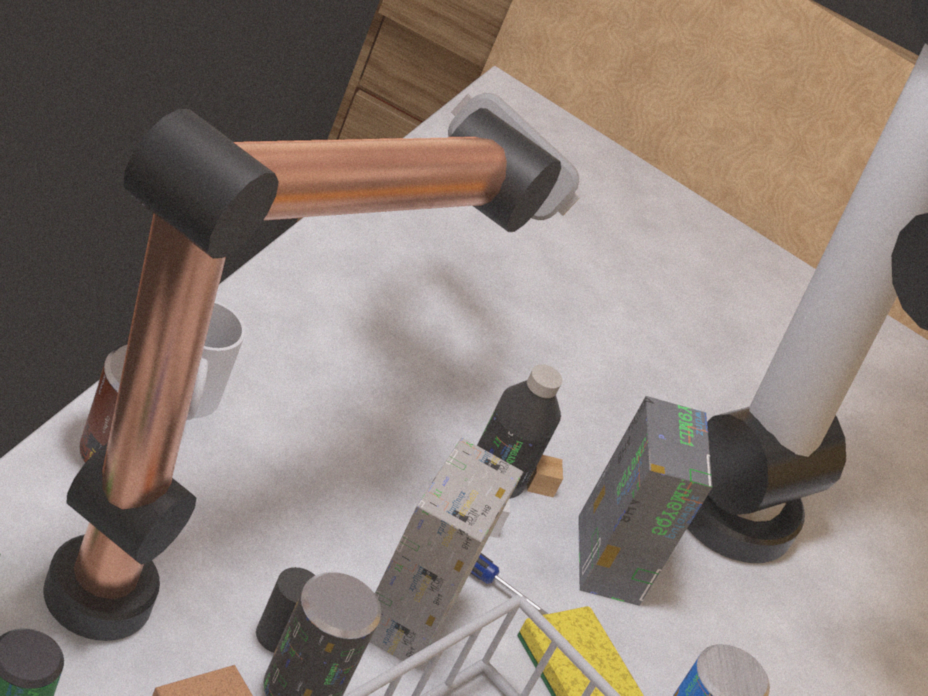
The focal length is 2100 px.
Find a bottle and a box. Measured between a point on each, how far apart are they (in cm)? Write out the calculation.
Bottle: pixel (524, 422), depth ≈ 192.1 cm
Box: pixel (644, 500), depth ≈ 185.1 cm
Gap in the image plane ≈ 12.3 cm
Depth gap = 192.1 - 185.1 = 7.0 cm
Total distance = √(gap in the image plane² + depth gap²) = √(12.3² + 7.0²) = 14.2 cm
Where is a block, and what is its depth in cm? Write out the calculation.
Location: (546, 476)
Opposite edges: (538, 494), (557, 457)
Apparent size = √((557 - 538)² + (494 - 457)²) = 42 px
Actual size ≈ 3.9 cm
Depth = focal length · actual size / apparent size = 2100 · 3.9 / 42 = 195.0 cm
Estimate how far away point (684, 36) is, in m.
2.368
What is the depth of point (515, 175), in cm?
163.2
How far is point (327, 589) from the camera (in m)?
1.667
